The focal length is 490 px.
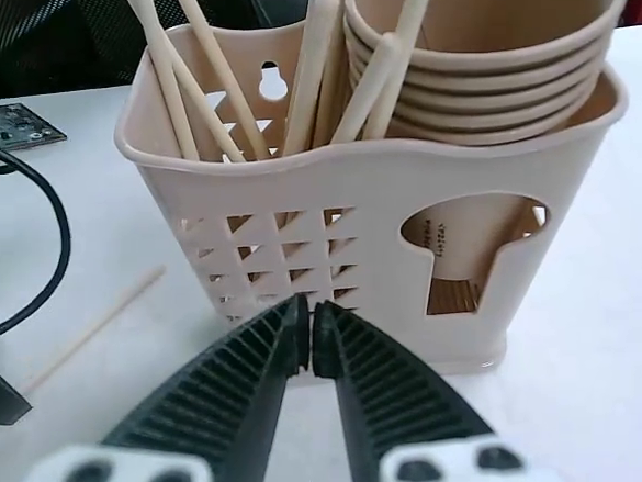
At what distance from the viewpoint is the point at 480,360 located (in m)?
0.256

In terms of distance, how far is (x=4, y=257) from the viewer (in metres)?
0.346

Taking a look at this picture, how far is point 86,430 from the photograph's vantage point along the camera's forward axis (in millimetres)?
259

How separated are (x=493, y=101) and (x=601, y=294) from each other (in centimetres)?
21.7

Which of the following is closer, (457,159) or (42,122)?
(457,159)

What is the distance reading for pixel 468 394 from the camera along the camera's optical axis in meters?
0.254

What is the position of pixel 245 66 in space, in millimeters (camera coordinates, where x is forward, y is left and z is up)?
(194, 29, 68)

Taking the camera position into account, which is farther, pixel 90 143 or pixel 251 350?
pixel 90 143

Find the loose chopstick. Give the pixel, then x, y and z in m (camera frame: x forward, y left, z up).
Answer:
(93, 326), at (0.302, 0.135, -0.051)

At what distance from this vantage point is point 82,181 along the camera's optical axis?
0.393 m

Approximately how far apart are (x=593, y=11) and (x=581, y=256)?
0.672 feet

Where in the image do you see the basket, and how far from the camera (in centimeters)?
(307, 194), 14.9 centimeters

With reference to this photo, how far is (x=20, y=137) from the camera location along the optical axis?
1.385ft

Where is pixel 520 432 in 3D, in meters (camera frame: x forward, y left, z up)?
(0.241, -0.098, -0.094)

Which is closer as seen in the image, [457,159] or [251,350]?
[251,350]

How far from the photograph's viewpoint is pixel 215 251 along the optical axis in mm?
177

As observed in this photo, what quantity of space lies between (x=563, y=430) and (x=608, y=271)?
0.358ft

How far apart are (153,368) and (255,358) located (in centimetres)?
19.5

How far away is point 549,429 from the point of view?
0.789 feet
